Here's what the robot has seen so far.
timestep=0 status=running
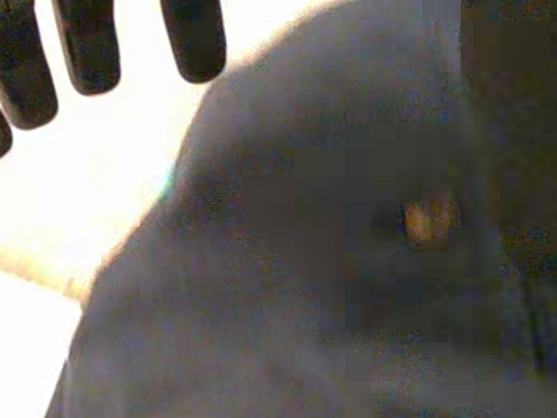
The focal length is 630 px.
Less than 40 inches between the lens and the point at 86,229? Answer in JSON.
{"estimate": true}
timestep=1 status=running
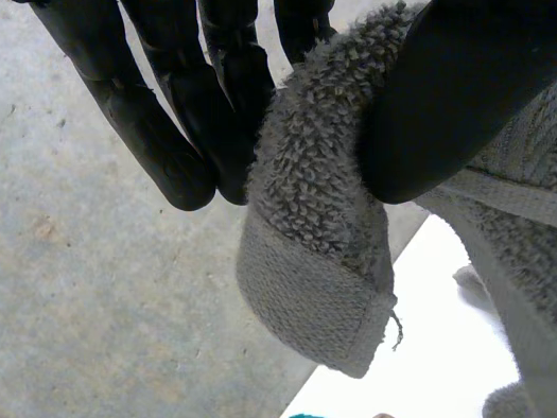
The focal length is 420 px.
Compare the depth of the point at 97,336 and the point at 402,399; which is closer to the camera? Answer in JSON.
{"estimate": "point at 402,399"}
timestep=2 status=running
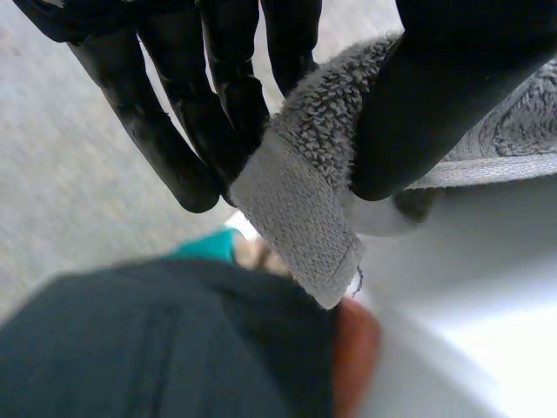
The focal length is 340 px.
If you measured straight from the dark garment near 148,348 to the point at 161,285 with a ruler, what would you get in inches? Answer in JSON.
{"estimate_in": 1.7}
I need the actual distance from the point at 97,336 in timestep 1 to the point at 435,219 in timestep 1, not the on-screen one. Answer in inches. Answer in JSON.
{"estimate_in": 20.4}
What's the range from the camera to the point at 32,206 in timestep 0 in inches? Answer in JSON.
{"estimate_in": 22.1}
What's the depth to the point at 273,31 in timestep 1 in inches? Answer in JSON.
{"estimate_in": 24.9}
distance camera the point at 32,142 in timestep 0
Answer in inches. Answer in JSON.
{"estimate_in": 21.5}
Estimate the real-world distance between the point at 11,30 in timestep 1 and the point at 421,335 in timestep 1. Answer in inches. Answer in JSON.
{"estimate_in": 25.2}
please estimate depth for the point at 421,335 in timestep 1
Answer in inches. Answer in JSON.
{"estimate_in": 19.6}
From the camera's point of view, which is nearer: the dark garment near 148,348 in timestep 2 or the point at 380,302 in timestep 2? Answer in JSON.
{"estimate": "dark garment near 148,348 in timestep 2"}
